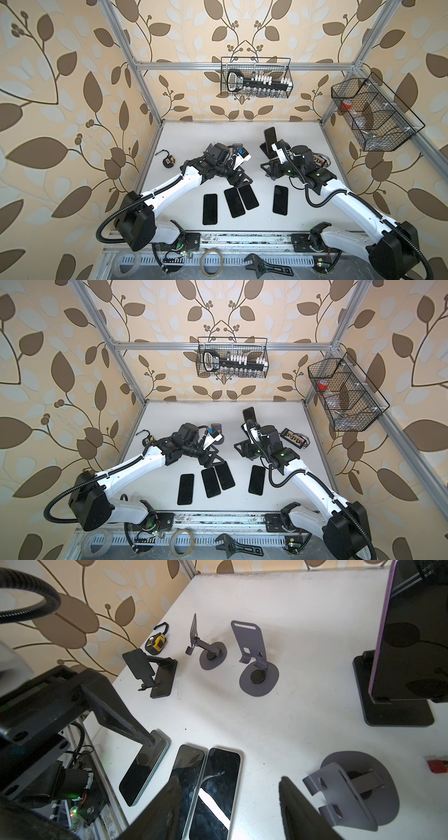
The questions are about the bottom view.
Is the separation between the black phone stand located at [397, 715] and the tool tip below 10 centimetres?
no
